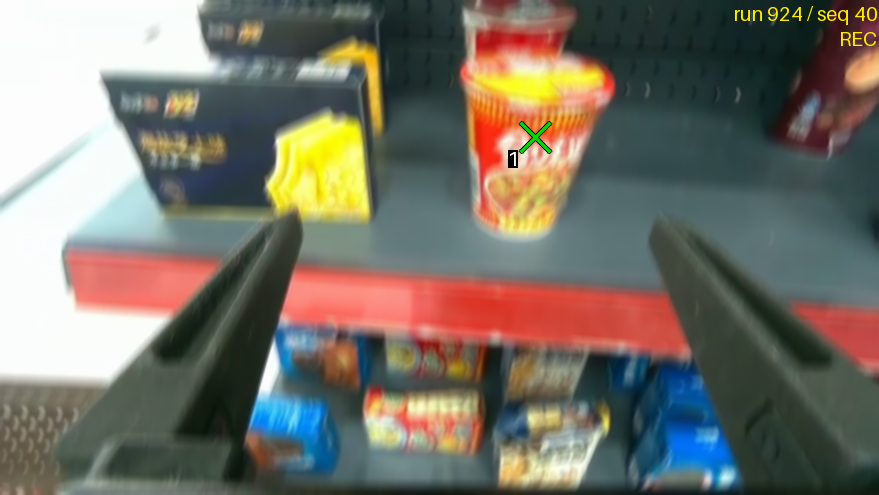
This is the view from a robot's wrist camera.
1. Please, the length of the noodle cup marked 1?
0.112 m
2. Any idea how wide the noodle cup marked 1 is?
0.073 m
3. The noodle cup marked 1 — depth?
0.250 m
